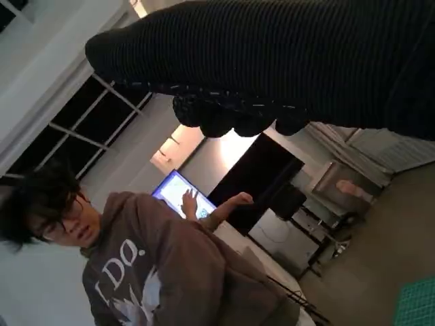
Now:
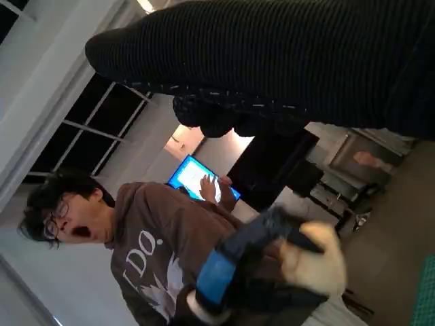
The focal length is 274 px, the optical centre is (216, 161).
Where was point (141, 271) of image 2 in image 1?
[117, 282]
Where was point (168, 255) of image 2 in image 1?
[147, 268]
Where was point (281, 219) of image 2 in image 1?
moved
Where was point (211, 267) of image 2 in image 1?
moved
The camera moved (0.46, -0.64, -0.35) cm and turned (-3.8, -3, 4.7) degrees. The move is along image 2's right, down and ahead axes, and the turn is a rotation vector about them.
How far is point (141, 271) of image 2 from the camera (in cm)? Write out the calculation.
Match in image 1: (117, 282)
Lens distortion: small
Corrected for the turn = (117, 282) rotated by (3.8, 3, -4.7) degrees = (144, 266)
Shift in y = 266 - 271 = -5 px, too small to triangulate
Depth: about 69.4 cm
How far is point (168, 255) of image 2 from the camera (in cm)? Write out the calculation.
Match in image 1: (147, 268)
Lens distortion: small
Corrected for the turn = (147, 268) rotated by (3.8, 3, -4.7) degrees = (171, 251)
Shift in y = 251 - 255 = -4 px, too small to triangulate
Depth: about 62.5 cm
